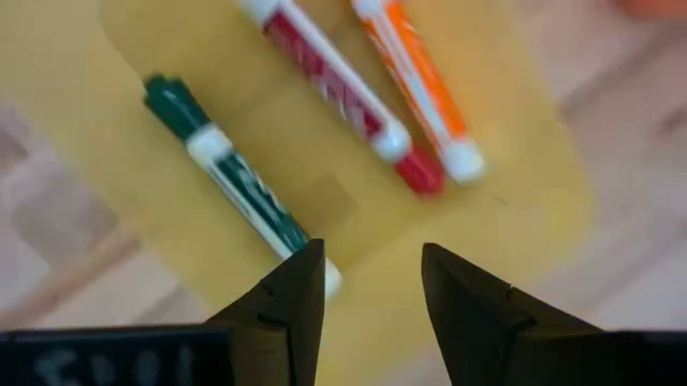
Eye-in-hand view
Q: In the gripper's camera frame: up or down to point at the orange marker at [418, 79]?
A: Up
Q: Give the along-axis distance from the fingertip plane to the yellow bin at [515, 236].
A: Roughly 7.9cm
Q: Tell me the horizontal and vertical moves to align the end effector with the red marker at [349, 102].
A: 0.9cm to the left, then 4.2cm up
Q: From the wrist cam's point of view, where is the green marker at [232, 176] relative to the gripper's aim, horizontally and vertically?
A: 5.9cm to the left, then 1.2cm up
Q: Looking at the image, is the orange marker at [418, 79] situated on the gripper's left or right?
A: Right
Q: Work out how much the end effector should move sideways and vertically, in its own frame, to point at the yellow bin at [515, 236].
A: 8.5cm to the right, then 3.2cm down
